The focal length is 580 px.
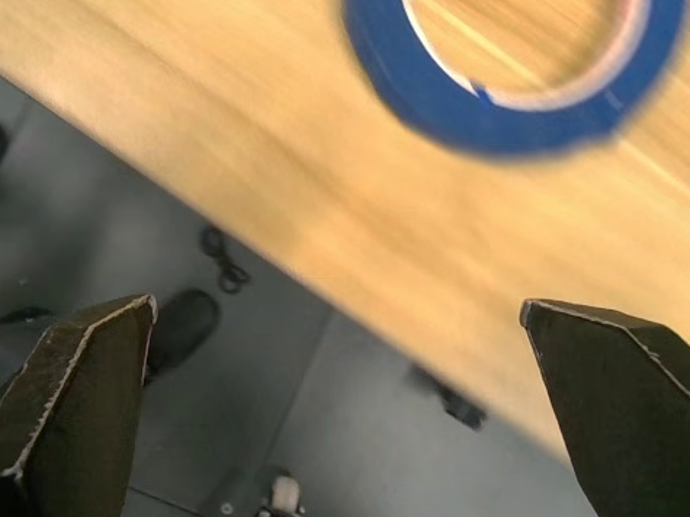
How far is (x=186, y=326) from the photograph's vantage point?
73.4 centimetres

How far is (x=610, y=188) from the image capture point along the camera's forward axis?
208 millimetres

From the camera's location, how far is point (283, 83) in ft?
0.60

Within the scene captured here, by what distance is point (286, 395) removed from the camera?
0.78 m

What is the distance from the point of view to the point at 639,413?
0.08 metres

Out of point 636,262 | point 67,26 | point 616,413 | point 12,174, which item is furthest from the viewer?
point 12,174

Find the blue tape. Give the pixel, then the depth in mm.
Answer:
(514, 28), 203 mm

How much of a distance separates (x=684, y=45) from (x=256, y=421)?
672mm

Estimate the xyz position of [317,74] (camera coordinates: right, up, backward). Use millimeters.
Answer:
(-9, 60, -187)

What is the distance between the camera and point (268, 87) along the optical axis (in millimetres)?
183

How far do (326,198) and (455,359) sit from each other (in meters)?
0.07

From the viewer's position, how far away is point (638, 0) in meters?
0.21

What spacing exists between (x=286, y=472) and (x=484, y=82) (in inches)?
26.96

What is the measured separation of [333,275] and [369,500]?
687 mm

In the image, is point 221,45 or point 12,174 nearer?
point 221,45

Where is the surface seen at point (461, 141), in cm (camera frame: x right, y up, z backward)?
(3.9, 3.9, -19.5)

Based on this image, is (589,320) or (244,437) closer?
(589,320)

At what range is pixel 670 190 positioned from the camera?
0.21m
